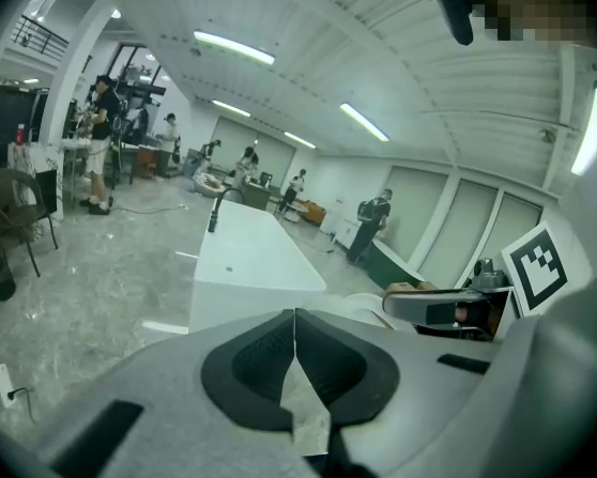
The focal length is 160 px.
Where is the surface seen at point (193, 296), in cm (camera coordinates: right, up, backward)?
(-43.8, -24.9, -58.5)

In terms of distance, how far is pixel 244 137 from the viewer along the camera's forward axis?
5.07m

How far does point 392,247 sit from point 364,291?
158.1 centimetres

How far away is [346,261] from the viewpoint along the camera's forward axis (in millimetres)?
3327

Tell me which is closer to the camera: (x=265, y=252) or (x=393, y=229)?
(x=265, y=252)

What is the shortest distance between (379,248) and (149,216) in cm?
371.2

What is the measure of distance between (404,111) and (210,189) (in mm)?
4201

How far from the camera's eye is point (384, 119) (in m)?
2.37

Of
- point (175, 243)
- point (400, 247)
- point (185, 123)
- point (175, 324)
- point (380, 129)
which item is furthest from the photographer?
point (185, 123)

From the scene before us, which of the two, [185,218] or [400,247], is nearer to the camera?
[185,218]

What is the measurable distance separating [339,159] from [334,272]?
14.134 ft

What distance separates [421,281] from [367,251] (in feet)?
4.29

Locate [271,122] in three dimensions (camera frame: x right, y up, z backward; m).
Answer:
(-0.918, 4.120, -4.859)

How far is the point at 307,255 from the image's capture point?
2.87 m

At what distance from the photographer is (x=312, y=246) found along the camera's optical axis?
3.37 m

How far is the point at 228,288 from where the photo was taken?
63.7 centimetres

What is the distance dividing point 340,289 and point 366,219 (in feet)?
5.04

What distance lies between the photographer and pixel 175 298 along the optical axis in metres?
0.97

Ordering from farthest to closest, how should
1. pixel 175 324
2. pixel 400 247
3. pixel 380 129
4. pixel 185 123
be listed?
1. pixel 185 123
2. pixel 400 247
3. pixel 380 129
4. pixel 175 324

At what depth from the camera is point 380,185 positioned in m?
3.87

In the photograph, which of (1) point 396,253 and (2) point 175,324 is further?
(1) point 396,253

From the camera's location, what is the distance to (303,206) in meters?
5.39

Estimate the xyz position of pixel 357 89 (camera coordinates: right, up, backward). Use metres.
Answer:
(0.980, 2.336, -1.901)
